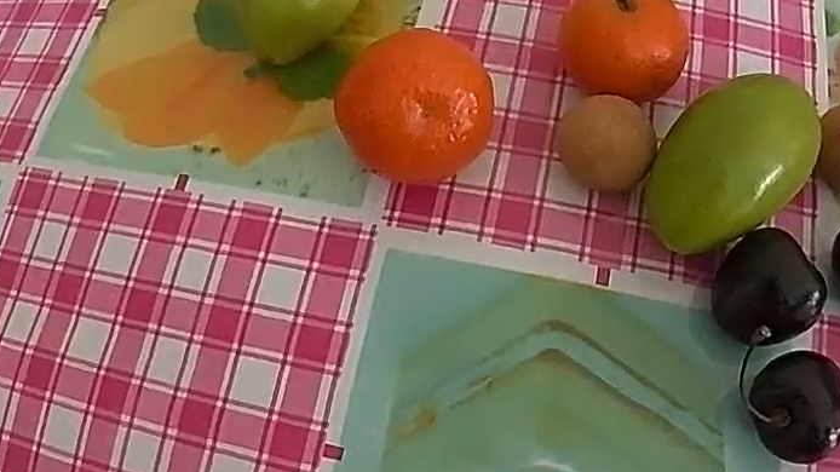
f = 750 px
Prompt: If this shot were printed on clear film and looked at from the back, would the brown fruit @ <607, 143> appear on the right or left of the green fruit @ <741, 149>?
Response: Right.

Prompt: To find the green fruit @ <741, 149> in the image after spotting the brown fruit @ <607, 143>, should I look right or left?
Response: Right.

